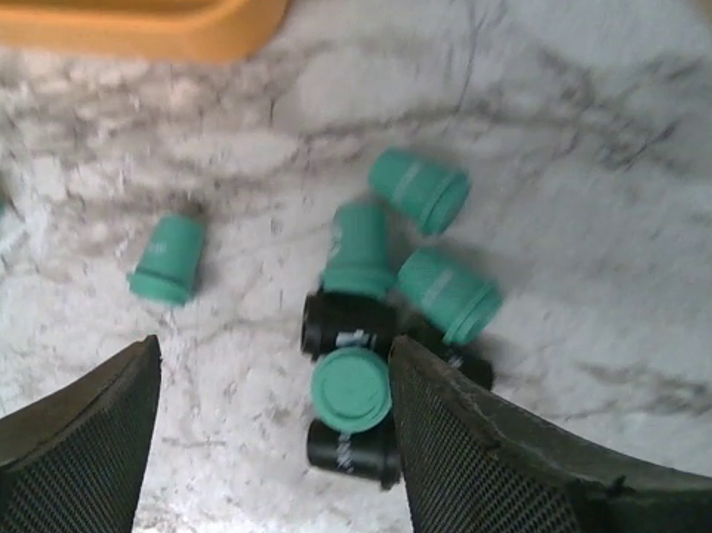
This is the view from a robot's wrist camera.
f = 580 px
Query: If the marble @ column 541, row 57 were pushed directly away from the centre of the photo, which way would it move in the image, left or right?
(A) left
(B) right
Result: B
Query: If the frame stays fixed, which way must the picture move to put the marble @ column 541, row 57 in the centre, right or left?
(A) left
(B) right
Result: A
